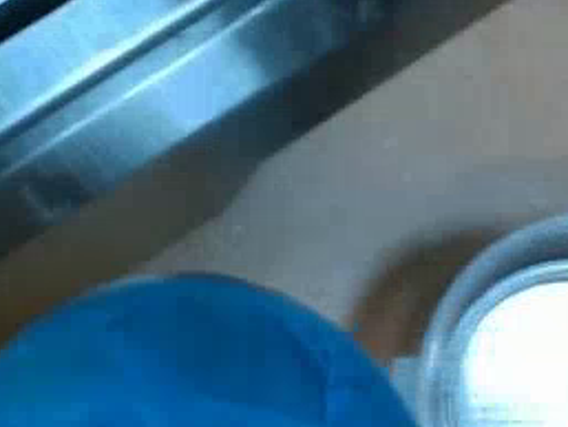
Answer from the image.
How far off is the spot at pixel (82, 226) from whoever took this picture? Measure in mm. 203mm.
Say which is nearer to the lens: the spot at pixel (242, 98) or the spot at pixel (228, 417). The spot at pixel (228, 417).
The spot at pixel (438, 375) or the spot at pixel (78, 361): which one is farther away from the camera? The spot at pixel (438, 375).
